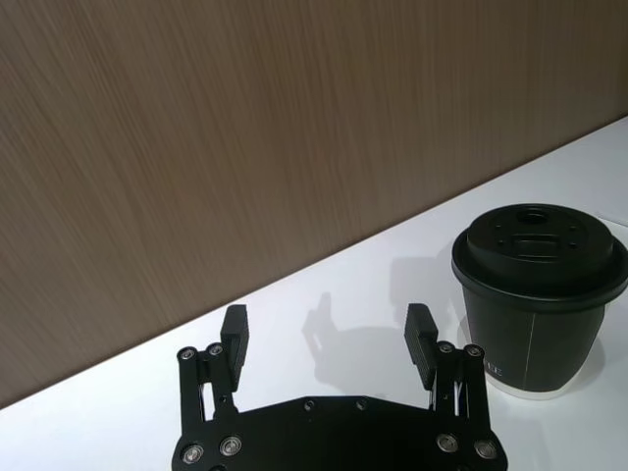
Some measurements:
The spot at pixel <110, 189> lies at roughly 30.6 centimetres from the camera.
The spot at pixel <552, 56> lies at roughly 47.9 centimetres from the camera.
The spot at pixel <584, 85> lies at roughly 53.1 centimetres from the camera.
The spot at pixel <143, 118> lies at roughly 29.9 centimetres from the camera.
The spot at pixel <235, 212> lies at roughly 36.2 centimetres from the camera.
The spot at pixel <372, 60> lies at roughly 36.7 centimetres from the camera.
